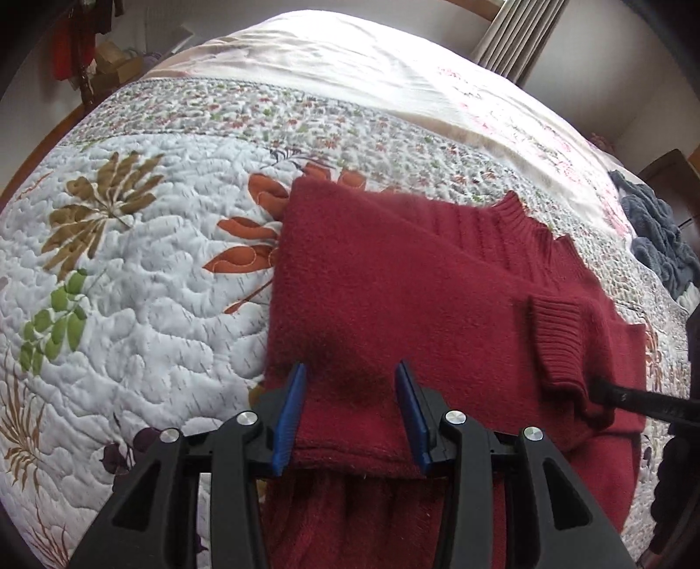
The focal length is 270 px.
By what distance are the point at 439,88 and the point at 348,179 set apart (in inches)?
17.32

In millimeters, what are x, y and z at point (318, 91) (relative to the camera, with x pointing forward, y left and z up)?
(294, 44, 289)

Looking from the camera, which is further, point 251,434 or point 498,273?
point 498,273

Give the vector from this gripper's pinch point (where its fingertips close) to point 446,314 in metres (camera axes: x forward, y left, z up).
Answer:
(0.020, -0.056, 0.025)

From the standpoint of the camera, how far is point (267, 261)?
15.2cm

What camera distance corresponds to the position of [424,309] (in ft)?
0.488

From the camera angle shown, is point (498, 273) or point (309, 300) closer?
point (309, 300)

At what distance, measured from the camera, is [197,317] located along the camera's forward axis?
12.3 cm

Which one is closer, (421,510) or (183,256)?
(421,510)

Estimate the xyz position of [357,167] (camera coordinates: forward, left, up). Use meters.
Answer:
(0.223, -0.007, 0.118)

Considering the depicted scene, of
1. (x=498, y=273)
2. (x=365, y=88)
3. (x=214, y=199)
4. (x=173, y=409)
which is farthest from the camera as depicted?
(x=365, y=88)

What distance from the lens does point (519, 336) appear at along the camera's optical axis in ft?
0.522

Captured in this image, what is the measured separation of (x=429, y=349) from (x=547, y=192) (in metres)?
0.407

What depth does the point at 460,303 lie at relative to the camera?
0.158m

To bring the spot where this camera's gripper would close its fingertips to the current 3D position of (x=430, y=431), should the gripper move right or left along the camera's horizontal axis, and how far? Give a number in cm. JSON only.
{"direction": "right", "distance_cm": 2.5}

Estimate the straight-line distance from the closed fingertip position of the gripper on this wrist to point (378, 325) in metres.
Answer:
0.026

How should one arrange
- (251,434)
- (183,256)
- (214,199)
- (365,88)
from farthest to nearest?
(365,88), (214,199), (183,256), (251,434)

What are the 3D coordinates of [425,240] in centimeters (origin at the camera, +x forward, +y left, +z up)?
(17.6, -5.1, 3.9)

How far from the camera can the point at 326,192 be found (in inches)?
6.62

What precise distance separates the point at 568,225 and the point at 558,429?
0.341 metres

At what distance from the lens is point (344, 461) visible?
97mm

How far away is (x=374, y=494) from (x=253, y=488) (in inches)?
3.10

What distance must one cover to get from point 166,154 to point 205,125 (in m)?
0.061

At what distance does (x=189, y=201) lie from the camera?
147mm

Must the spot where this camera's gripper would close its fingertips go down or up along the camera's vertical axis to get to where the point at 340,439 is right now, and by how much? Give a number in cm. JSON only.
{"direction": "down", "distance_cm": 2.4}

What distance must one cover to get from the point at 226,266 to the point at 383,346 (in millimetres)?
97

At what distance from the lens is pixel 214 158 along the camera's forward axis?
172 millimetres
